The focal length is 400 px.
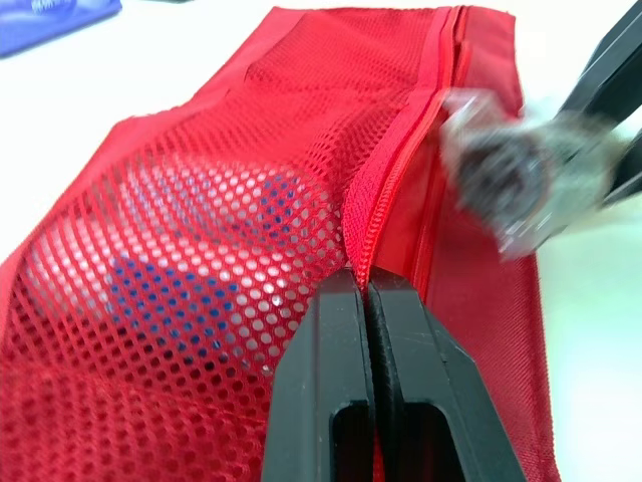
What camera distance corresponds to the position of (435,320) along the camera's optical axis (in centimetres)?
6.8

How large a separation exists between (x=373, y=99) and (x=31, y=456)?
15.2cm

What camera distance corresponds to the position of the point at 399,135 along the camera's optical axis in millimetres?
128

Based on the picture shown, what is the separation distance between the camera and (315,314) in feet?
0.228

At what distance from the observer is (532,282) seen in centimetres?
12.3

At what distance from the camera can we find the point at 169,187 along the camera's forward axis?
0.393 ft

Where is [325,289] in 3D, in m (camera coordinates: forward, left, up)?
(0.078, 0.000, -0.009)

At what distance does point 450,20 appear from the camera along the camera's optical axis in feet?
0.682

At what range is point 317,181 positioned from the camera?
0.117 m

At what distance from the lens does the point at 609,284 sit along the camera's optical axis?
0.392 feet

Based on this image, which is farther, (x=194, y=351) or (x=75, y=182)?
(x=75, y=182)

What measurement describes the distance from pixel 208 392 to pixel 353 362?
4.5 cm

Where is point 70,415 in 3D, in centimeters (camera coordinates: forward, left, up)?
(8.8, 5.7, -3.8)

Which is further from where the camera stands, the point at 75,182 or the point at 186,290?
the point at 75,182

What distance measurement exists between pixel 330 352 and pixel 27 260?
0.097 meters

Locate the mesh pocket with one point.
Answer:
(251, 151)

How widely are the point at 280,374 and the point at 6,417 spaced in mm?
74
